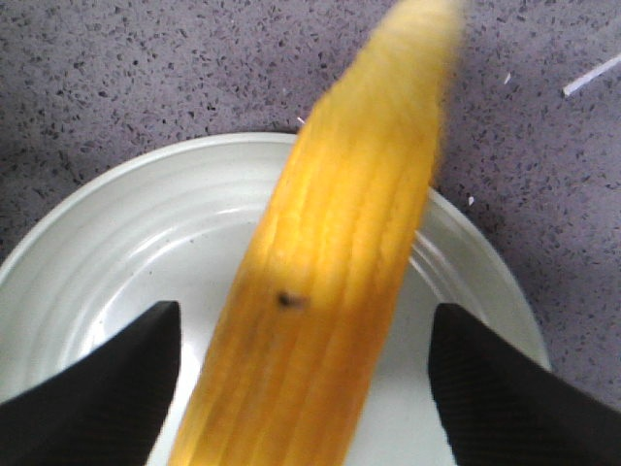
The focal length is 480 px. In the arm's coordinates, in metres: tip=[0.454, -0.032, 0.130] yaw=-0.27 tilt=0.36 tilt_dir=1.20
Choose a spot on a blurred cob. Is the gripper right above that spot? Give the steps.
Blurred cob: at (340, 272)
Going straight down, the gripper lands at: (308, 323)
Error right in the image ≈ 0.009 m
Error up in the image ≈ 0.015 m
Image right, in the arm's axes = (cos(yaw), sin(yaw)) = (cos(-0.27), sin(-0.27)) = (0.964, -0.267)
Image up, in the arm's axes = (-sin(yaw), cos(yaw)) = (0.267, 0.964)
Move = error right × image right + error up × image up = 0.009 × (0.964, -0.267) + 0.015 × (0.267, 0.964) = (0.013, 0.012) m
Goal = tip + move = (0.454, -0.032) + (0.013, 0.012) = (0.467, -0.020) m
Distance to move = √(0.013² + 0.012²) = 0.018 m
Lined up (within 0.02 m)? 0.018 < 0.02, so yes
